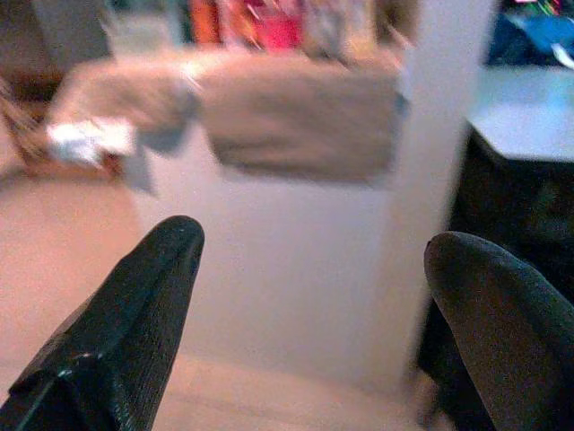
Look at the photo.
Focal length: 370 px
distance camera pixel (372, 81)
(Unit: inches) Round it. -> Approx. 21 in.
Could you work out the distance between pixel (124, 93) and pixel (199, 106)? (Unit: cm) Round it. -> Approx. 13 cm.
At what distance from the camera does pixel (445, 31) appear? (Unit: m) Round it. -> Approx. 0.49 m.
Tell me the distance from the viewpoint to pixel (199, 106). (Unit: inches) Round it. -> Approx. 24 in.
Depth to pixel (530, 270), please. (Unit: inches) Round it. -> Approx. 3 in.
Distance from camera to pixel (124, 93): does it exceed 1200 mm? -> No.
